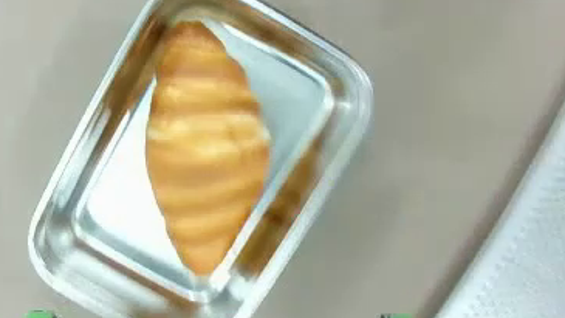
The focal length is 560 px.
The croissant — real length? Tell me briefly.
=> Maybe 5.6 in.
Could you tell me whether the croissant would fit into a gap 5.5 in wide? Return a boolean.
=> True
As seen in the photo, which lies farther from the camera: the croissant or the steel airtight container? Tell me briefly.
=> Farther: the steel airtight container
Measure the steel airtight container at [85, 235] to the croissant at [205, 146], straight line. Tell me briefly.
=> Looks like 4.2 in.
